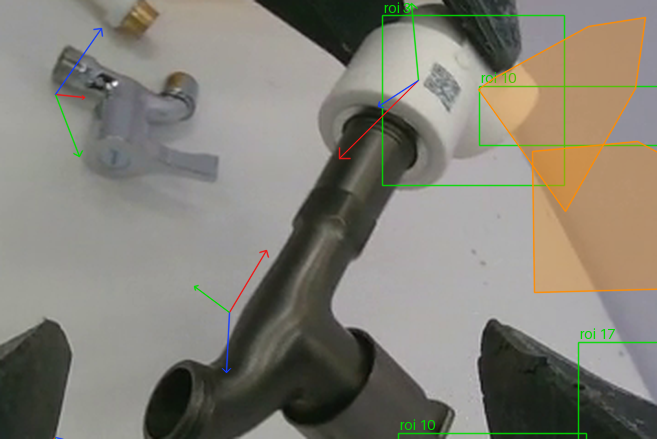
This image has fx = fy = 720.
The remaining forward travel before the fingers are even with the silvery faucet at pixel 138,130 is 19.8 cm.
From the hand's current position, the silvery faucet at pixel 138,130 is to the left.
